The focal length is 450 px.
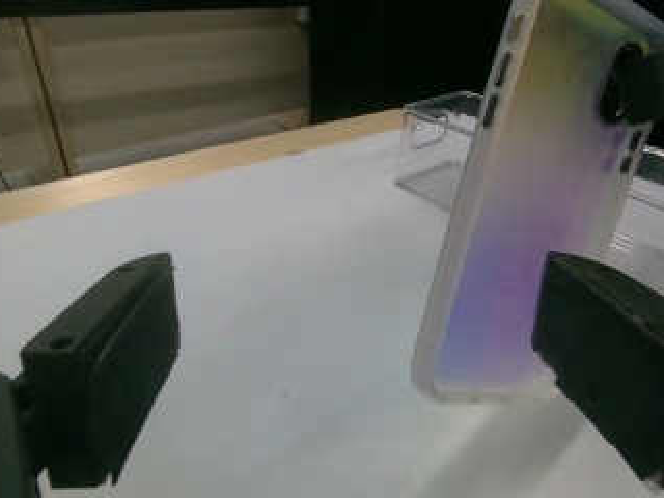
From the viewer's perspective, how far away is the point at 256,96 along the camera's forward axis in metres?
1.715

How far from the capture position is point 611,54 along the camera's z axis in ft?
0.536

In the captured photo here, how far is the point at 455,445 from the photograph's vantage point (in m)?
0.213

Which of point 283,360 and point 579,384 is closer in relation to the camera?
point 579,384

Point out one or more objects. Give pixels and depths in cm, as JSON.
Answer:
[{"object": "phone", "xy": [534, 208], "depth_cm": 16.2}]

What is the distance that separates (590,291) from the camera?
0.082 meters

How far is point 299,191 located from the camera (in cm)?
40.0

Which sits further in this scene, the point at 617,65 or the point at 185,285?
the point at 185,285

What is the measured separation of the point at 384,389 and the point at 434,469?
46 mm

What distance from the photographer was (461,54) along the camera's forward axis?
1111 mm

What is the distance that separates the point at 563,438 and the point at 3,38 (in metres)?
1.439

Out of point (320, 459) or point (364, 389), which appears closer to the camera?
point (320, 459)

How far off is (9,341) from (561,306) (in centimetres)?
26.8

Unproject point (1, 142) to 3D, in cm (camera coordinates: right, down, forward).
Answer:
(-92.2, -29.8, 119.9)

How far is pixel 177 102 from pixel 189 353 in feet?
4.769

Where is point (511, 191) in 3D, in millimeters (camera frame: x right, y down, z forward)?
(61, -19, 156)

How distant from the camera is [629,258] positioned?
1.031ft

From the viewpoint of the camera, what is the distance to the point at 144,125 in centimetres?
146.9
